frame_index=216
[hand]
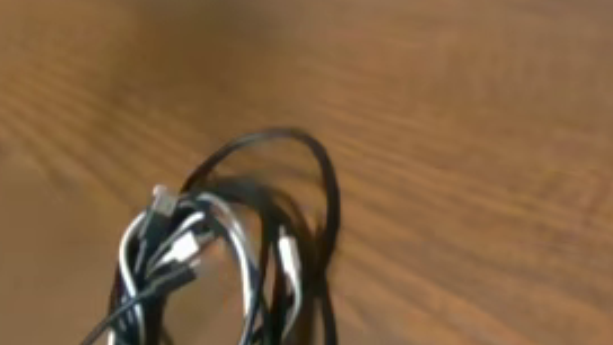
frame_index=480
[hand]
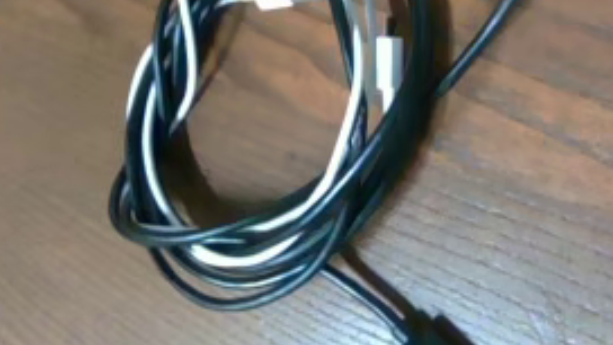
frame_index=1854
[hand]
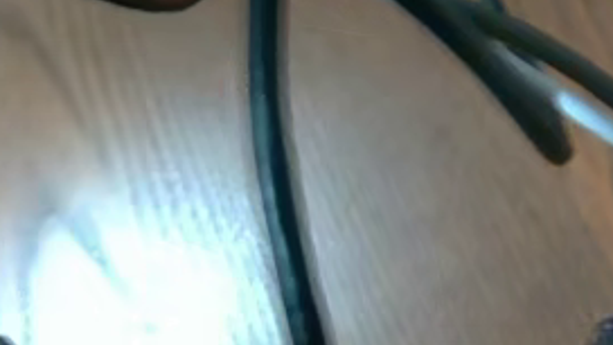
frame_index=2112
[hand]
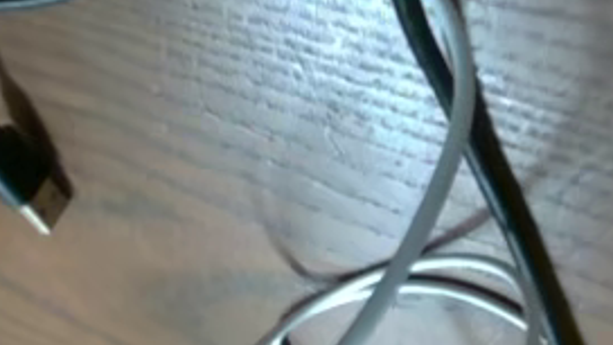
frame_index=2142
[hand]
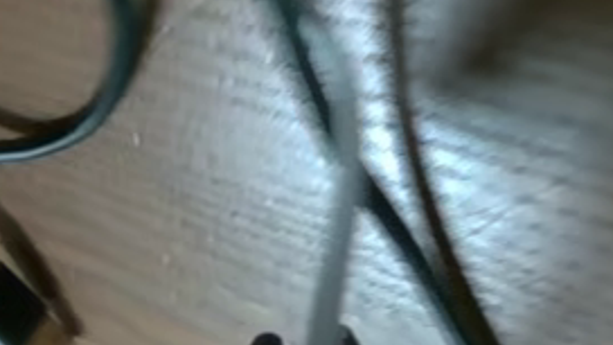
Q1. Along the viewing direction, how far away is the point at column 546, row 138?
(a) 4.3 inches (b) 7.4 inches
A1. (a) 4.3 inches

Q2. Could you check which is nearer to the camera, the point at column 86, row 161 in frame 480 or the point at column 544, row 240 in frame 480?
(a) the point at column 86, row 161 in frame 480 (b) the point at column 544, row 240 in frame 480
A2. (b) the point at column 544, row 240 in frame 480

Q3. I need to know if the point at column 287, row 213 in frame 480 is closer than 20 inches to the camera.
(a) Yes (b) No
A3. (a) Yes

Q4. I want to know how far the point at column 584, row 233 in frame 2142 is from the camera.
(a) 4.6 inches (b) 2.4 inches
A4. (a) 4.6 inches

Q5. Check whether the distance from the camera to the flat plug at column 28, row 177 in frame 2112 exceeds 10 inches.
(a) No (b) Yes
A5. (a) No

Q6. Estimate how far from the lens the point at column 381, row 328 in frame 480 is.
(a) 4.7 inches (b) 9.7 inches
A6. (b) 9.7 inches

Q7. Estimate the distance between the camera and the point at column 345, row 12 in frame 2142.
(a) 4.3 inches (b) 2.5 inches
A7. (a) 4.3 inches

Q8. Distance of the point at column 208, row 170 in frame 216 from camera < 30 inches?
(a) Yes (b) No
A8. (a) Yes

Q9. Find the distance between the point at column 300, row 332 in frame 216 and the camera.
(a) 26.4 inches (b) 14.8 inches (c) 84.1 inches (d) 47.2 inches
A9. (b) 14.8 inches

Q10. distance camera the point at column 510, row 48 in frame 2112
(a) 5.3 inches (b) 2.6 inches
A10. (a) 5.3 inches

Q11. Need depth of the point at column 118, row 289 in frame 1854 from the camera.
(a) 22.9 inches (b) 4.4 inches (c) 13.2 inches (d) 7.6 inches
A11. (c) 13.2 inches

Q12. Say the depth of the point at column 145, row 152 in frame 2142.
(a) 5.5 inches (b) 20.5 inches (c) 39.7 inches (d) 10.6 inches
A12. (a) 5.5 inches

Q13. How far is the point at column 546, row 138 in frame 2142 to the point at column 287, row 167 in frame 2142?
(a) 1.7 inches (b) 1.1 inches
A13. (a) 1.7 inches

